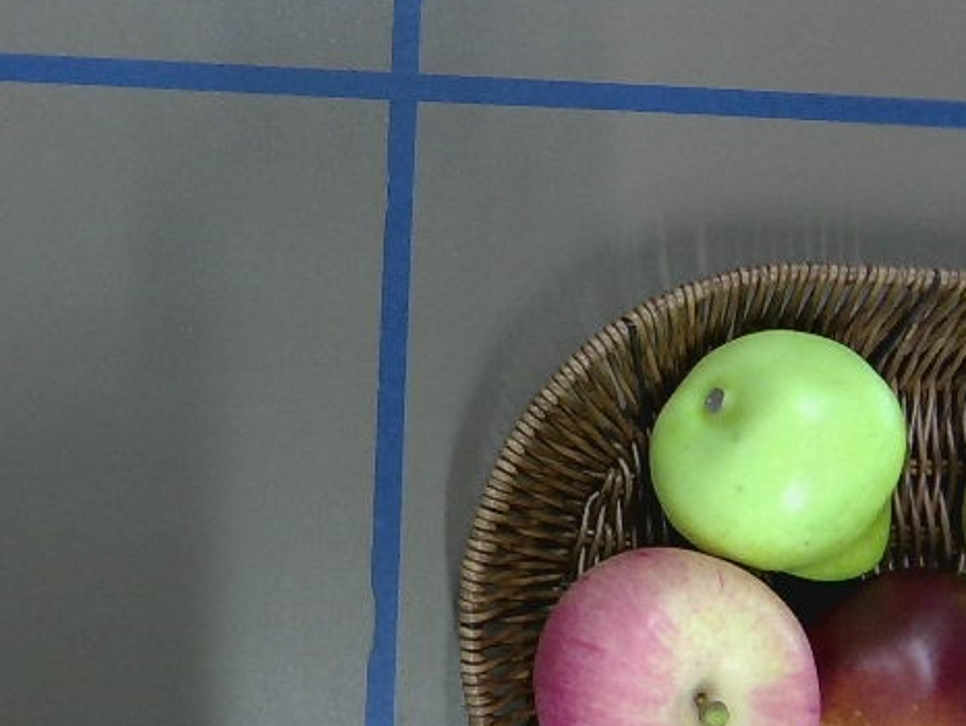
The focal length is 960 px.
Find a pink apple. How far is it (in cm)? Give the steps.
Location: (676, 671)
Edge pixels: (535, 691), (817, 691)
Size in pixels = 817 - 535 = 282 px
Physical size ≈ 8.0 cm
Distance = focal length * physical size / size in pixels = 960 * 8.0 / 282 = 27.2 cm
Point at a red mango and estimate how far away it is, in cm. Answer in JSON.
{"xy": [915, 650], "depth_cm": 28.7}
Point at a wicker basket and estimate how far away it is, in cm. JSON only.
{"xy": [564, 503], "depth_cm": 33.6}
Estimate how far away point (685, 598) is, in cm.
27.7
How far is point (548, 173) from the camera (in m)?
0.351
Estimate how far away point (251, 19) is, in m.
0.348
